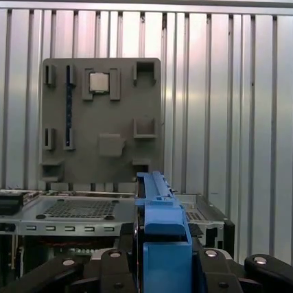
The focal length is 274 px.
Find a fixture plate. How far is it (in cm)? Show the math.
Position in the image: (101, 111)
Edges: (101, 58), (101, 182)
Apparent size = 182 - 58 = 124 px
True size: about 21.7 cm
Depth = focal length * true size / apparent size = 274 * 21.7 / 124 = 48.0 cm
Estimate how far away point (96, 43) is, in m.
0.490
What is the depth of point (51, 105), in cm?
47.6
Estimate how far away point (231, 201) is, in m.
0.483
